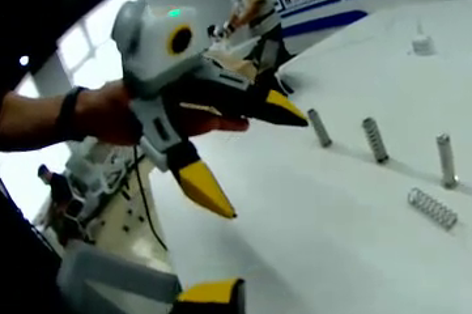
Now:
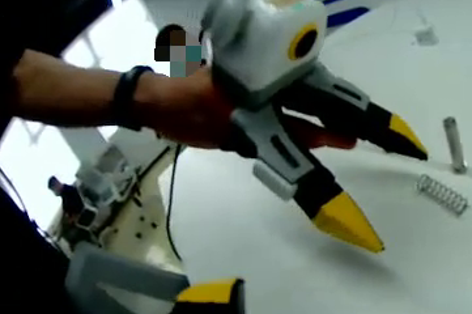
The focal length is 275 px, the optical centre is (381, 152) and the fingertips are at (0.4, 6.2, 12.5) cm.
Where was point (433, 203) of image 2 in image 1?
[423, 216]
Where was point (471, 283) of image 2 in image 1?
[463, 294]
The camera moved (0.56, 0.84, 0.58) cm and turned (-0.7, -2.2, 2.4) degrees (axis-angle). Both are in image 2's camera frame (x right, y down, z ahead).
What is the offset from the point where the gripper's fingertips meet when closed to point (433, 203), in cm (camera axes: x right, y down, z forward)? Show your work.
Same point in image 1: (423, 216)
Lens distortion: small
Without the rotation = (423, 216) rotated by (0.7, 2.2, -2.4) degrees = (436, 211)
Shift in y = 211 - 203 = 8 px, too small to triangulate
Estimated depth ~ 23.9 cm
Right of the camera ~ 4.7 cm
Down from the camera ~ 4.5 cm
Offset = (right, down, depth) - fingertips = (4.7, 4.5, 23.9) - (0.4, 6.2, 12.5) = (4.3, -1.7, 11.4) cm
Between the fingers? no
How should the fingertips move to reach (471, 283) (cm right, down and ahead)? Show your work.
Same point in image 1: (463, 294)
Lens distortion: too large to triangulate
Estimated depth ~ 17.2 cm
Right of the camera ~ 6.4 cm
Down from the camera ~ 9.3 cm
Offset = (right, down, depth) - fingertips = (6.4, 9.3, 17.2) - (0.4, 6.2, 12.5) = (6.0, 3.1, 4.7) cm
Between the fingers? no
